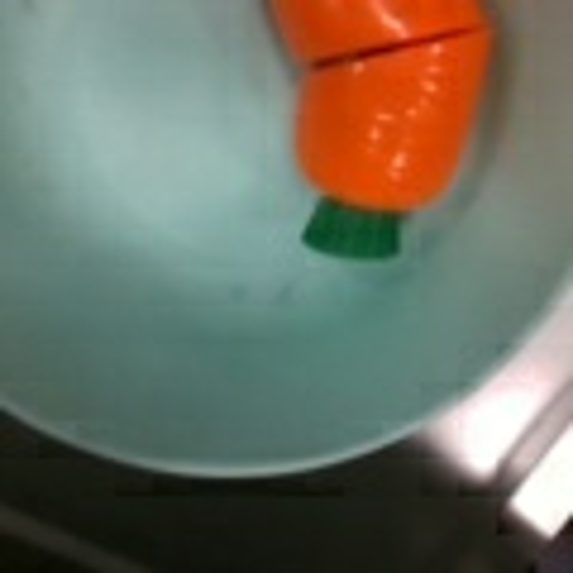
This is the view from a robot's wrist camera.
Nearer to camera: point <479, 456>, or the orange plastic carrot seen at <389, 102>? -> the orange plastic carrot seen at <389, 102>
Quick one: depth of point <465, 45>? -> 13.1 cm
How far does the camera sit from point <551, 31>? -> 13.0 cm
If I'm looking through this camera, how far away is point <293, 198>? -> 16.6 cm
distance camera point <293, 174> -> 16.4 cm
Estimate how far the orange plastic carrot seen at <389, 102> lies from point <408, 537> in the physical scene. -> 11.8 cm
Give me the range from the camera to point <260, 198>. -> 16.6 cm
